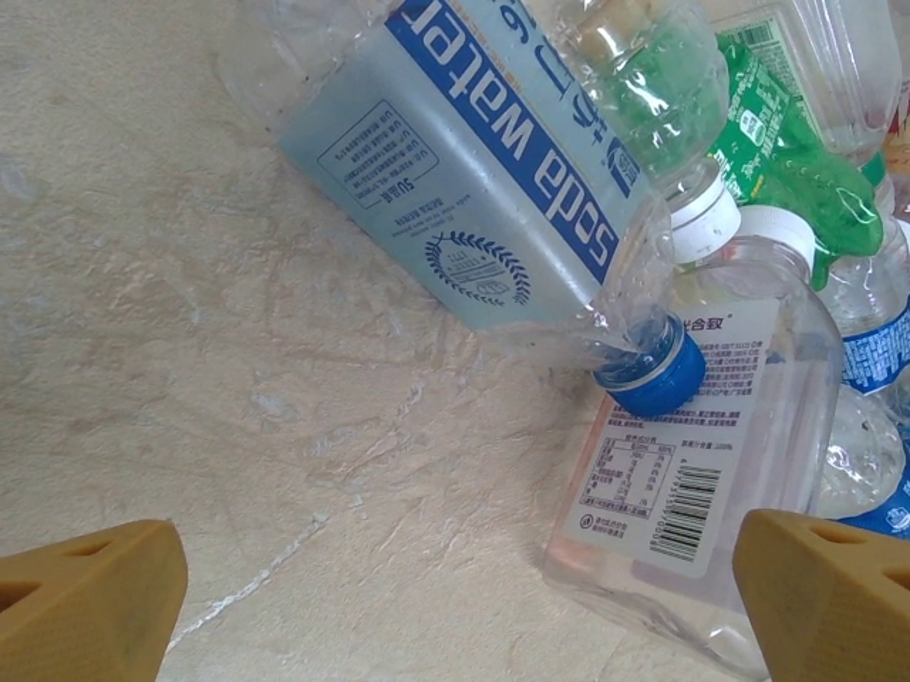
After the wrist spins the camera 180 degrees about its viewing axis, where does the blue cap at 668,390 appear, right or left?
A. right B. left
B
If the wrist turned the camera toward the blue cap at 668,390, would it be turning left or right?
A. right B. left
A
